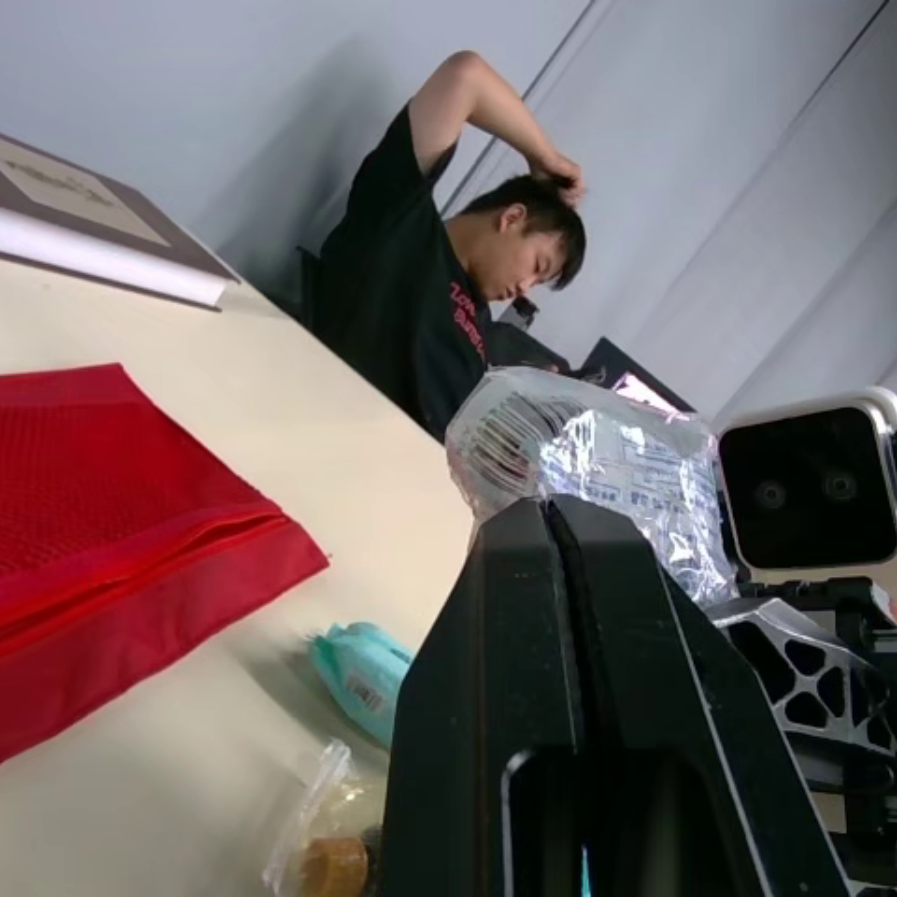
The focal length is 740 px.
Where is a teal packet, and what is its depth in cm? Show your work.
Pixel: (361, 664)
Opposite edges: (340, 705), (393, 640)
Span in pixels = √((393 - 340)² + (705 - 640)²) = 84 px
Physical span ≈ 3.4 cm
Depth = focal length × physical span / span in pixels = 740 × 3.4 / 84 = 30.0 cm
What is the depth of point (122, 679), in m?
0.25
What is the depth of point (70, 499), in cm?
29.7
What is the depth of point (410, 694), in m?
0.06
